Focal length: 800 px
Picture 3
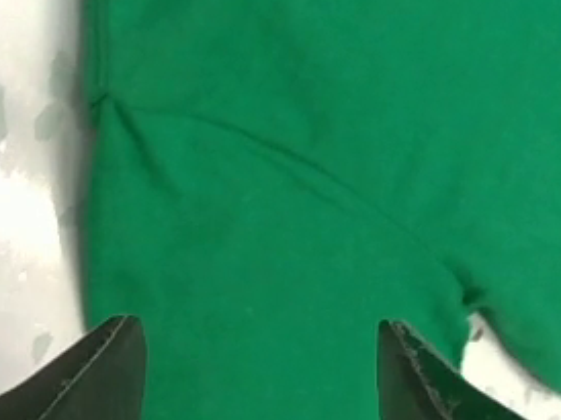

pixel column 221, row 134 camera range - 0.258 m
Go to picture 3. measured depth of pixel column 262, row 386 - 0.273 m
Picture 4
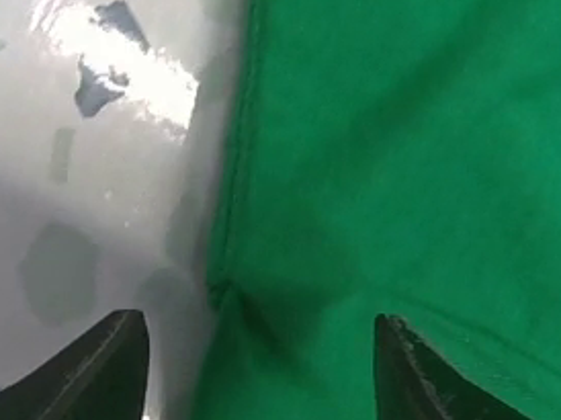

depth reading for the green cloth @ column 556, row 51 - 0.189 m
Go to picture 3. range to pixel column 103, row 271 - 0.229 m
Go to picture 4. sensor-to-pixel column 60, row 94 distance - 0.147 m
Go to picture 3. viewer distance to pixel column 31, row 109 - 0.214 m
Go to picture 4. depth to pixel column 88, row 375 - 0.110 m
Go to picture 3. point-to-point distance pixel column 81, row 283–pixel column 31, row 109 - 0.050 m
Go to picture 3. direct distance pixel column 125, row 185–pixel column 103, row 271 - 0.026 m
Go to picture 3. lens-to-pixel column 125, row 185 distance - 0.233 m
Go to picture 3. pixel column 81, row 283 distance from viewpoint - 0.227 m
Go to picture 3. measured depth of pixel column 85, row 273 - 0.228 m
